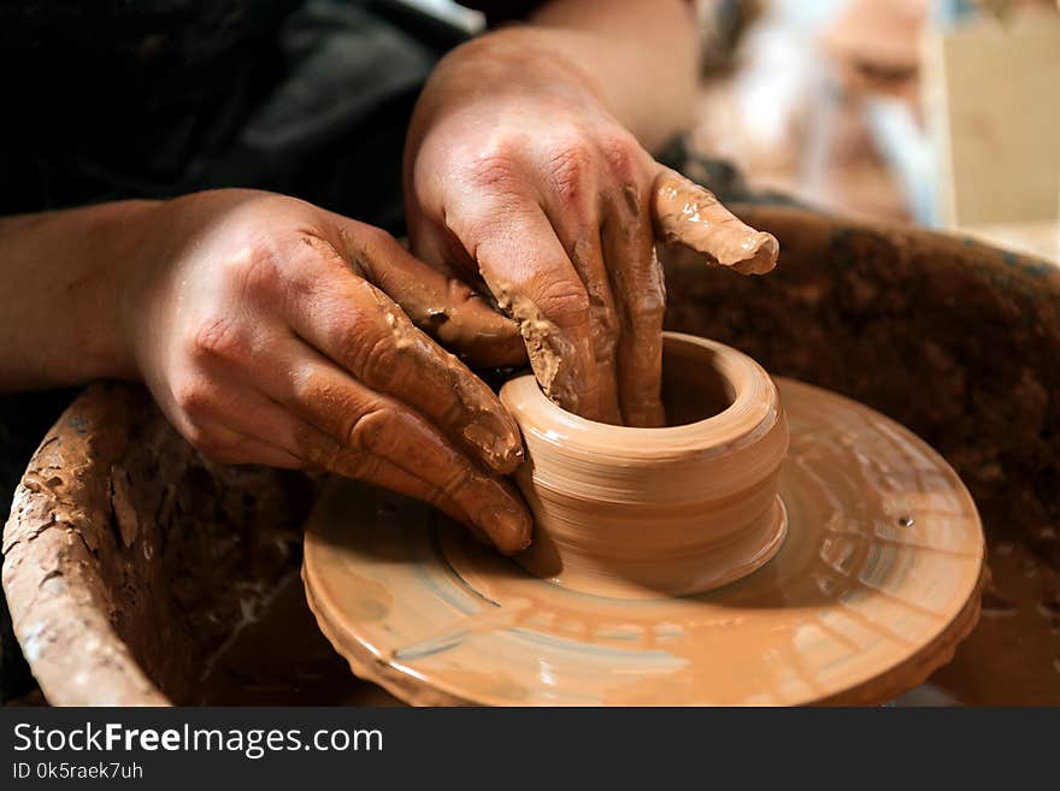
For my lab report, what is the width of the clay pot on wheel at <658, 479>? It measures about 12.3 centimetres.
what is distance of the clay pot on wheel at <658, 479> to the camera It's 70.1 centimetres away.
